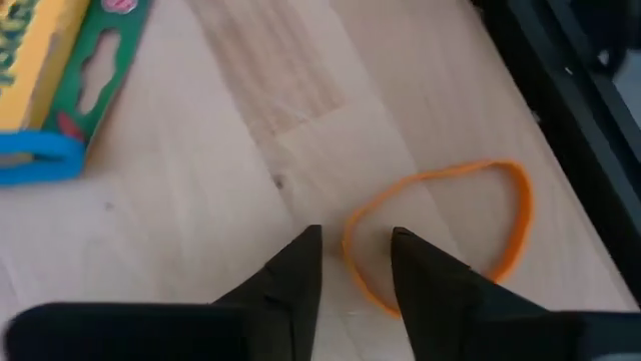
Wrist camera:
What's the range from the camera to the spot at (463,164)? 10.6 centimeters or so.
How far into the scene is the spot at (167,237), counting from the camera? 9.4 centimeters.
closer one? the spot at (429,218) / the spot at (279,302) Should be the spot at (279,302).
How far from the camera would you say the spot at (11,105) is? It's roughly 9.0 centimeters from the lens.
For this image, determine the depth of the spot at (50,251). Roughly 9.2 centimeters from the viewpoint.
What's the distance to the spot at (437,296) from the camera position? Roughly 7.0 centimeters.
